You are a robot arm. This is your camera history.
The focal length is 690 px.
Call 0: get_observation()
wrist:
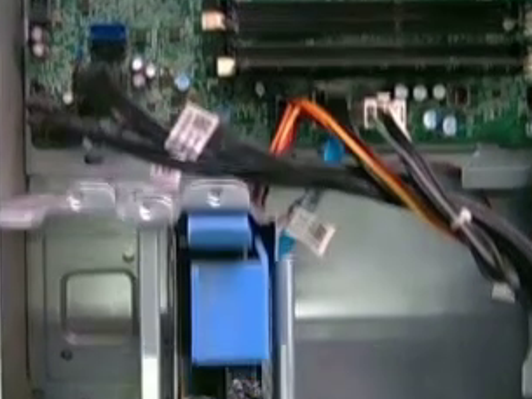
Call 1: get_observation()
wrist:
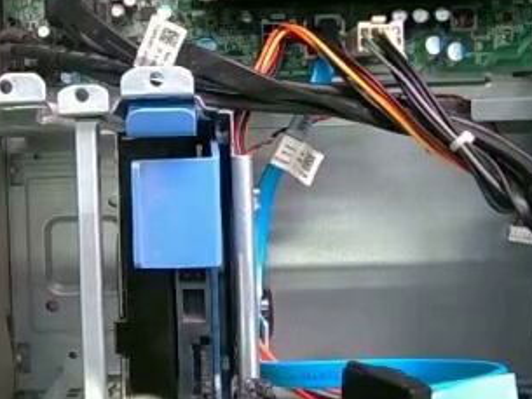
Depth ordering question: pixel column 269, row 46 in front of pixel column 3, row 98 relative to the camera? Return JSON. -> {"value": false}
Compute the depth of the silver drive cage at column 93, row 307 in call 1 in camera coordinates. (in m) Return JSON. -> {"value_m": 0.166}
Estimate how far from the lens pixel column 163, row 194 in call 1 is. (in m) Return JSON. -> {"value_m": 0.163}
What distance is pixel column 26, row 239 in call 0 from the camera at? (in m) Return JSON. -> {"value_m": 0.324}
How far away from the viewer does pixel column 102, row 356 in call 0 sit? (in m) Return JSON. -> {"value_m": 0.334}
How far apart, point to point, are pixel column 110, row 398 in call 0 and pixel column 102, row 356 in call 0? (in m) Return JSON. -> {"value_m": 0.021}
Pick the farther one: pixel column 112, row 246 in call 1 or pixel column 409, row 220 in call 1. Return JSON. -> {"value": "pixel column 409, row 220 in call 1"}
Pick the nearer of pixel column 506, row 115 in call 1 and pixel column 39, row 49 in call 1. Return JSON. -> {"value": "pixel column 39, row 49 in call 1"}
